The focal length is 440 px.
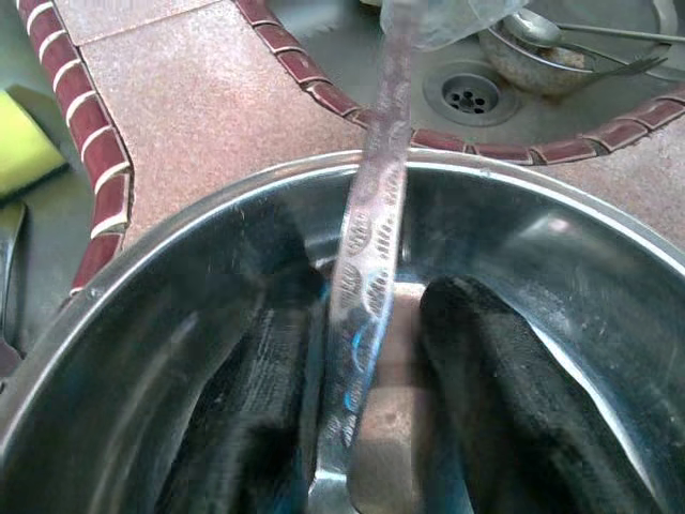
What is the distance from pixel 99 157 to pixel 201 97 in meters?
0.039

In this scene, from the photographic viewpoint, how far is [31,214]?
12.14 inches

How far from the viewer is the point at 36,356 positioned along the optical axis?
0.079 metres

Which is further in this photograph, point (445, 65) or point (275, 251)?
point (445, 65)

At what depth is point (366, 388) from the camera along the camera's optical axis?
0.084 m

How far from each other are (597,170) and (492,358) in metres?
0.094

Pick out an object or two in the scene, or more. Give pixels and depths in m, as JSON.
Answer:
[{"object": "patterned metal utensil handle", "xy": [368, 257], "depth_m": 0.091}]

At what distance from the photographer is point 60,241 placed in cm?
29.9

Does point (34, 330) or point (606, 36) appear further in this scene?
point (606, 36)

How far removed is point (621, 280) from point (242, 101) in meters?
0.124

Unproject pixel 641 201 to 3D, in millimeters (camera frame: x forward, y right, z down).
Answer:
(127, 87, -16)

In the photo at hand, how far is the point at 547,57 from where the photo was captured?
0.360m

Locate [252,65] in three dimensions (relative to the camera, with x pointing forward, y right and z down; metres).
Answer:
(0.156, -0.034, -0.069)

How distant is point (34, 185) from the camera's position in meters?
0.317

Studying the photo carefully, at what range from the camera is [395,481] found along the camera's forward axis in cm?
9.0

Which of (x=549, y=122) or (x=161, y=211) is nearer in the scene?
(x=161, y=211)

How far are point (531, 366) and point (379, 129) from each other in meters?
0.065

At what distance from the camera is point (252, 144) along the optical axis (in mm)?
138
